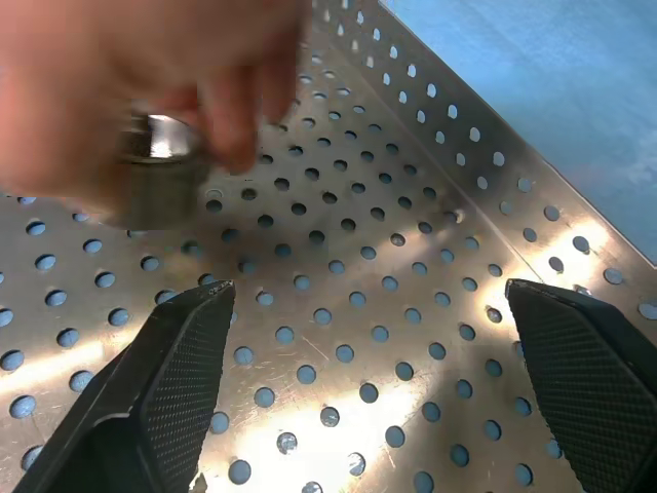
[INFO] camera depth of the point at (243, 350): 133 millimeters
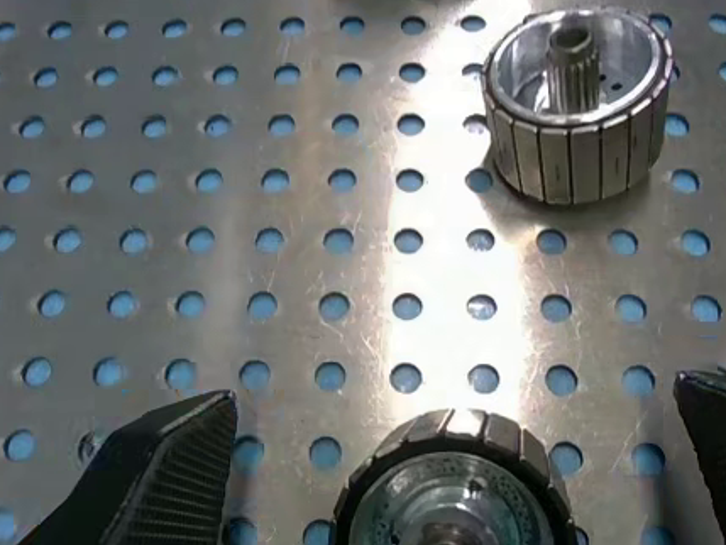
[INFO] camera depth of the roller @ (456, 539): 95 millimeters
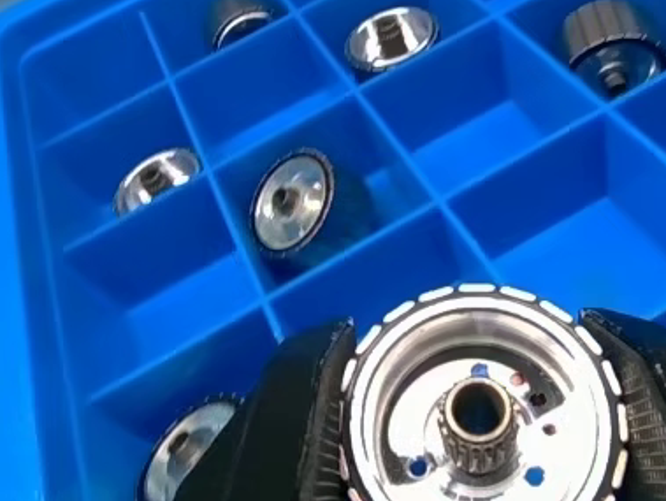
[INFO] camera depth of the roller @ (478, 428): 88 millimeters
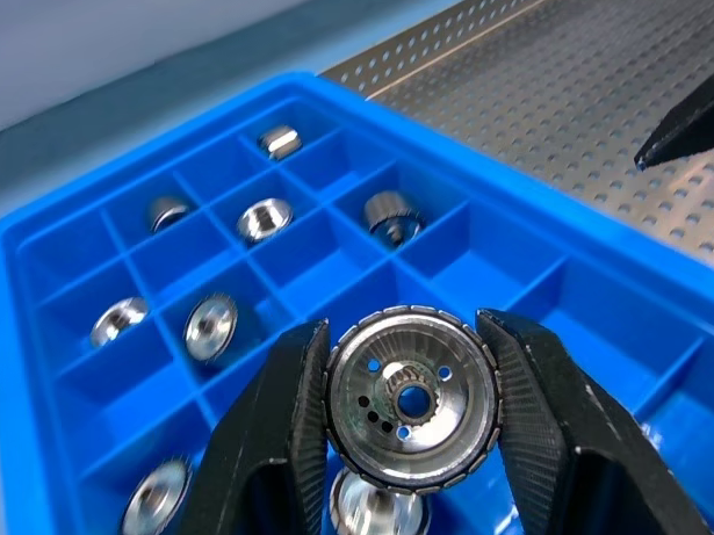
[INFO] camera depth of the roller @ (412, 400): 95 millimeters
